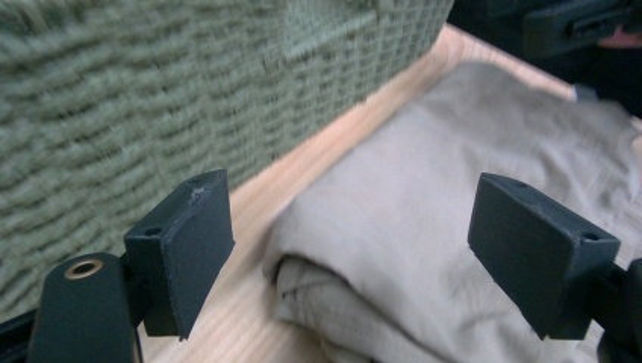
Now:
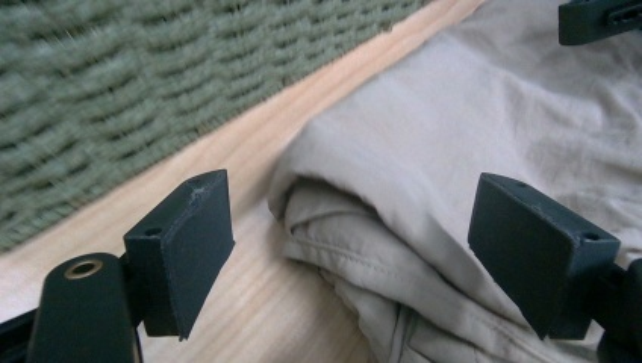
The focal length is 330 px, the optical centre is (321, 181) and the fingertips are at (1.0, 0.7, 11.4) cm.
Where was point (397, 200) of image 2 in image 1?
[366, 268]
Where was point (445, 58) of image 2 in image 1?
[412, 127]
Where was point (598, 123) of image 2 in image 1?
[541, 182]
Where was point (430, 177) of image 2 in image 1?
[400, 238]
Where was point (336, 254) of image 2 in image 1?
[320, 316]
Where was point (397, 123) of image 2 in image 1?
[370, 191]
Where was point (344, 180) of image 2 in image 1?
[323, 257]
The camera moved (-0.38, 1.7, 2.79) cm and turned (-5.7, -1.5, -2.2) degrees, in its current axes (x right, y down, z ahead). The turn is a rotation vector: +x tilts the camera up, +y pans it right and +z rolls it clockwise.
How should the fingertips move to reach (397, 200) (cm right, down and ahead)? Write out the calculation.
Match in image 1: (366, 268)
Lens distortion: small
With the camera's turn undone = (366, 268) rotated by (5.7, 1.5, 2.2) degrees = (371, 236)
Shift in y = 236 − 200 = 36 px
Pixels from centre = 236 − 181 = 55 px
Depth = (focal length × move down − pixels from centre × move ahead) ÷ shift = (330 × 1.7 − 55 × 2.79) ÷ 36 = (561 − 153.45) ÷ 36 = 407.55 ÷ 36 = 11.3 cm
Right of the camera = (x − centre x) × depth ÷ focal length = (397 − 321) × 11.3 ÷ 330 = 2.6 cm
Down from the camera = (y − centre y) × depth ÷ focal length = (200 − 181) × 11.3 ÷ 330 = 0.7 cm
Offset = (right, down, depth) − fingertips = (2.6, 0.7, 11.3) − (1.0, 0.7, 11.4) = (1.6, 0.0, -0.1) cm
Between the fingers? yes
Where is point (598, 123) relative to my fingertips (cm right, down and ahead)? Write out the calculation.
Match in image 1: (541, 182)
Lens distortion: small
With the camera's turn undone = (541, 182) rotated by (5.7, 1.5, 2.2) degrees = (555, 158)
Shift in x = 555 − 598 = -43 px
Pixels from centre = 555 − 321 = 234 px
Depth = (focal length × move right − pixels from centre × move ahead) ÷ shift = (330 × (-0.38) − 234 × 2.79) ÷ (-43) = (-125.4 − 652.86) ÷ (-43) = -778.26 ÷ (-43) = 18.1 cm
Right of the camera ≈ 15.4 cm
Down from the camera ≈ -3.3 cm
Offset = (right, down, depth) − fingertips = (15.4, -3.3, 18.1) − (1.0, 0.7, 11.4) = (14.4, -4.0, 6.7) cm
Between the fingers? no
